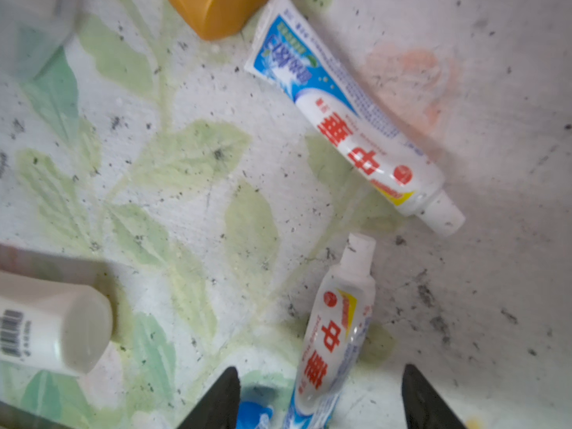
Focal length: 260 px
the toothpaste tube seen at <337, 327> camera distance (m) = 0.10
